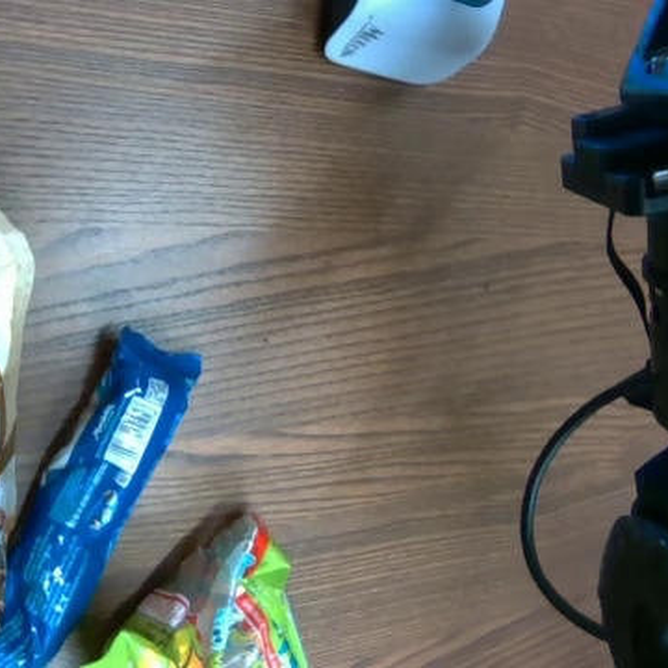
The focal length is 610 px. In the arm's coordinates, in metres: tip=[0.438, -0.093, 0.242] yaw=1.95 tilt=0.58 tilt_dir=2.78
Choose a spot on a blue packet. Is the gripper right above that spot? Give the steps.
Blue packet: pixel (97, 474)
Going straight down, the gripper lands at: (86, 379)
Gap right in the image ≈ 0.001 m
Gap up in the image ≈ -0.043 m
Image right, in the arm's axes = (cos(yaw), sin(yaw)) = (cos(1.95), sin(1.95)) = (-0.370, 0.929)
Image up, in the arm's axes = (-sin(yaw), cos(yaw)) = (-0.929, -0.370)
Move = gap right × image right + gap up × image up = 0.001 × (-0.370, 0.929) + (-0.043) × (-0.929, -0.370) = (0.040, 0.017) m
Target = tip + move = (0.438, -0.093) + (0.040, 0.017) = (0.478, -0.076) m
Length of the move = √(0.040² + 0.017²) = 0.043 m
Lined up (within 0.02 m)? 0.043 ≥ 0.02, so no
